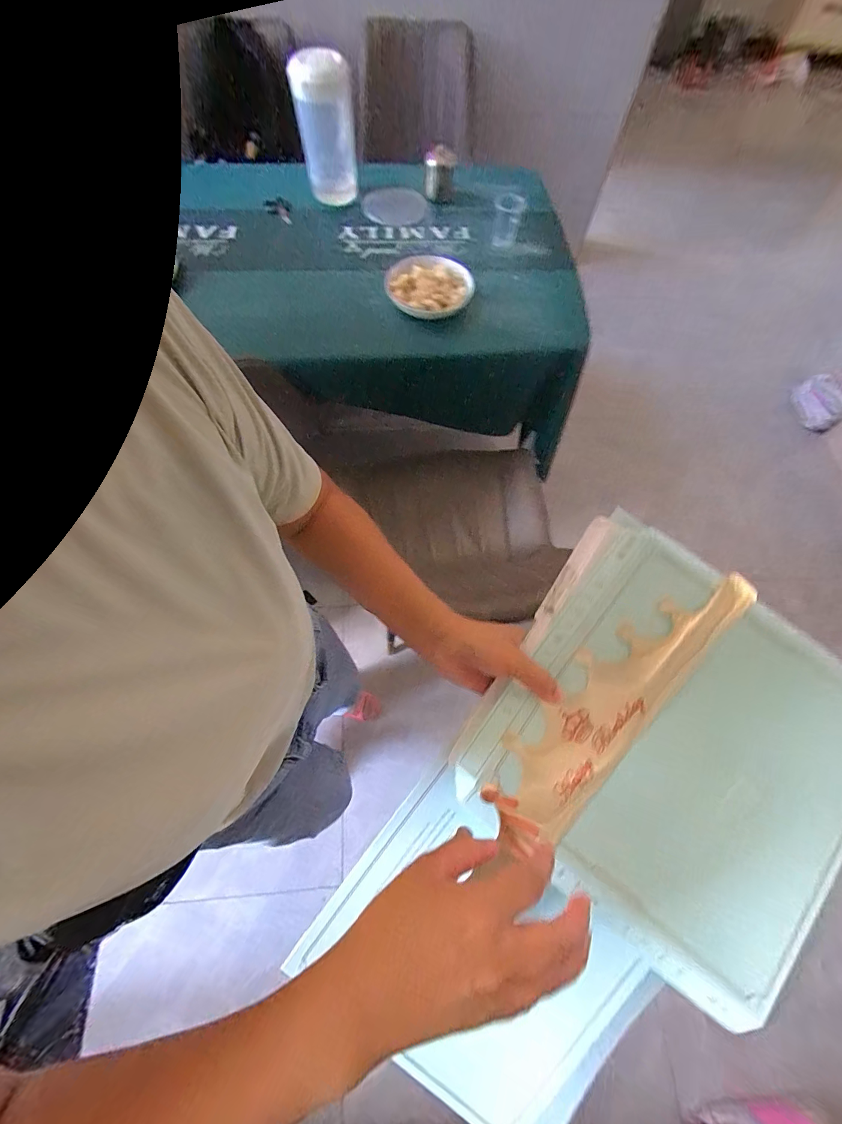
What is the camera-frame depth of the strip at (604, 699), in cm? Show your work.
Edges: (733, 574), (509, 848)
Actual size parallel to the image plane ≈ 29.8 cm
Apparent size = sqrt((733 - 509)^2 + (848 - 574)^2) = 354 px
Focal length ≈ 400 px
Distance from the camera = focal length * actual size / apparent size = 400 * 29.8 / 354 = 33.7 cm
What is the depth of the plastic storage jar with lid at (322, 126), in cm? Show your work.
Edges: (317, 47), (330, 207)
Actual size parallel to the image plane ≈ 37.4 cm
Apparent size = sqrt((330 - 317)^2 + (207 - 47)^2) = 161 px
Distance from the camera = focal length * actual size / apparent size = 400 * 37.4 / 161 = 92.9 cm
